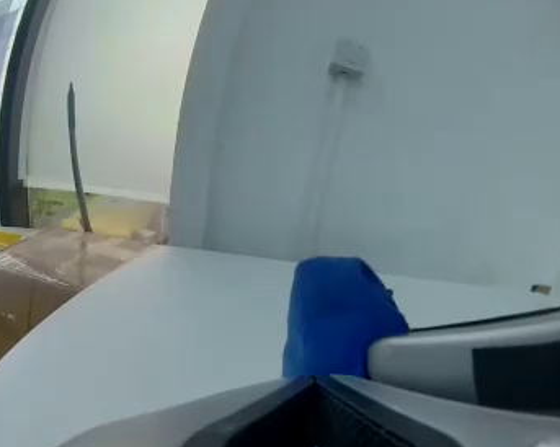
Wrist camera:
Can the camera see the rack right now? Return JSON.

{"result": false}

How much is the distance from the table at pixel x=209, y=320 to the surface at x=92, y=317? Give it in centimetres. Return JSON.

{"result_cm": 14.1}

Which has more distance from the camera: the surface at x=342, y=188 or the surface at x=330, y=304? Return JSON.

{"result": "surface at x=342, y=188"}

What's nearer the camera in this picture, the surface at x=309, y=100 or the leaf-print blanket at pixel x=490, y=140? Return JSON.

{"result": null}

ok so the surface at x=278, y=349 and the surface at x=315, y=64, which one is further away from the camera in this shot
Return JSON.

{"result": "surface at x=315, y=64"}

